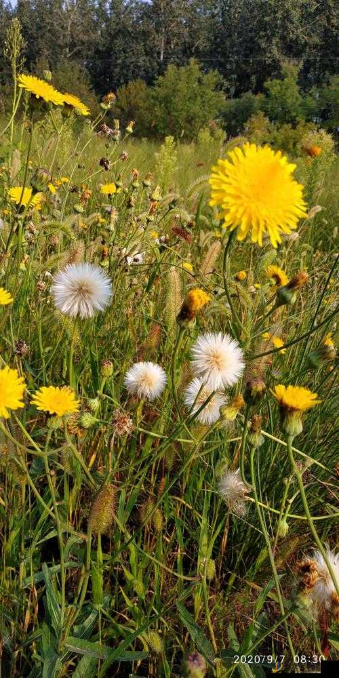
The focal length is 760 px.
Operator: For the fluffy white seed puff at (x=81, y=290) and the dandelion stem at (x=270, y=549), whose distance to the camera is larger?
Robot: the fluffy white seed puff
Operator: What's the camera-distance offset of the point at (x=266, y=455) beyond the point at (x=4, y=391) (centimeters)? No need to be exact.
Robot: 21cm
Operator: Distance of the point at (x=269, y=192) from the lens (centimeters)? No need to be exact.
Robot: 40cm
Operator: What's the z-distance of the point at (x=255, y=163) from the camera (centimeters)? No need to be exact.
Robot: 41cm
